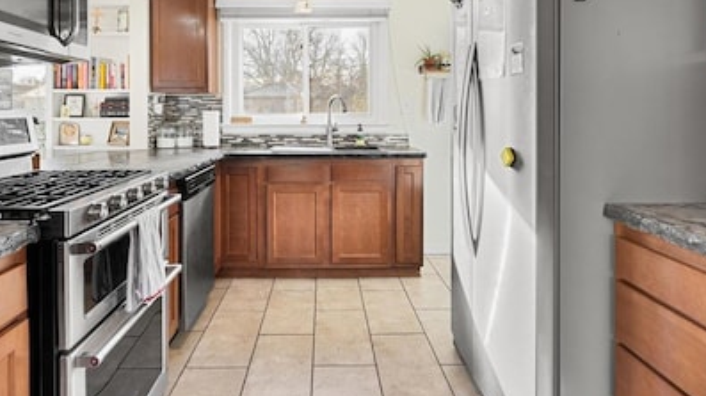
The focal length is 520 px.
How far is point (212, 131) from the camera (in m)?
4.152
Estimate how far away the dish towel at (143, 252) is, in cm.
176.0
